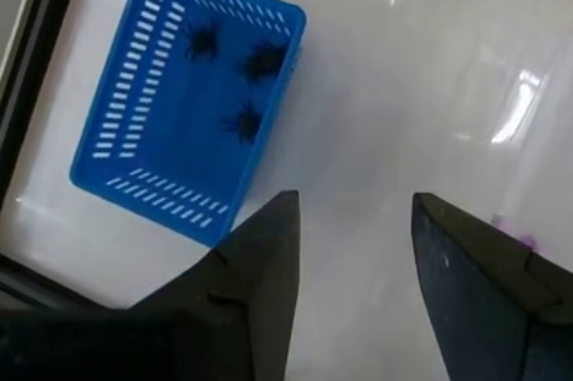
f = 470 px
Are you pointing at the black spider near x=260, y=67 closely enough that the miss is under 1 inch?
nope
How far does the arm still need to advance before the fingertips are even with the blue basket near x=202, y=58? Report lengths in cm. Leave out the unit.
23.7
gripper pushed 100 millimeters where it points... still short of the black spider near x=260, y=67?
yep
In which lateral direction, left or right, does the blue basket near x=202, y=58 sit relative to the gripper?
left
